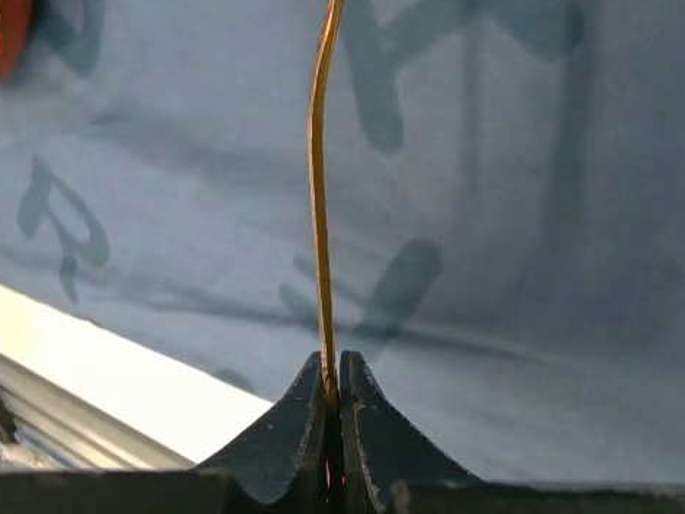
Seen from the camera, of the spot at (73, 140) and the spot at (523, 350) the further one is the spot at (73, 140).
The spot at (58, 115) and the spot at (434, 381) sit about 14.7 centimetres from each other.
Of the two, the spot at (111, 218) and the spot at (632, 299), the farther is the spot at (111, 218).
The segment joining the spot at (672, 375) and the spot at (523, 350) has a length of 3.1 centimetres.
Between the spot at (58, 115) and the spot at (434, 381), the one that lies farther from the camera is the spot at (58, 115).
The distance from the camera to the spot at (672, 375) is 11.4 centimetres.
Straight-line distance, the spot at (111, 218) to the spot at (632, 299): 16.9 centimetres.
